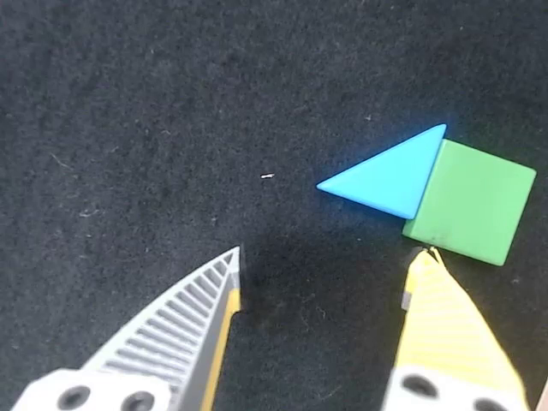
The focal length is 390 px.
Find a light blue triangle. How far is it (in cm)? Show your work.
Position in the image: (390, 175)
Edges: (380, 153), (411, 218)
Size in the image = sqrt((411 - 380)^2 + (218 - 153)^2) = 72 px
Physical size: about 2.4 cm
Depth = focal length * physical size / size in the image = 390 * 2.4 / 72 = 13.0 cm
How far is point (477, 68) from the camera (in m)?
0.14
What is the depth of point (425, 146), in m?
0.13
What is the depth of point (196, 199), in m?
0.13
